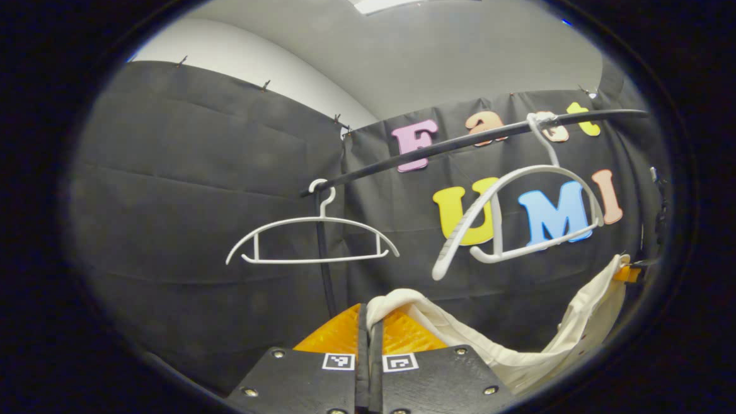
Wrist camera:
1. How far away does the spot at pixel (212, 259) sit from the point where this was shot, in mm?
It's roughly 538 mm from the lens.
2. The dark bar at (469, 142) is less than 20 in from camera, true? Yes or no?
yes
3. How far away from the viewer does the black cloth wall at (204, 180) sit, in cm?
Looks like 56.1 cm.
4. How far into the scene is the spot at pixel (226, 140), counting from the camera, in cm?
Roughly 65.8 cm.
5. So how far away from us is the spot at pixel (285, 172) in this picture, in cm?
Estimated at 90.8 cm.
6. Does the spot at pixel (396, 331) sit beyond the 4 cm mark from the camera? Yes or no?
yes
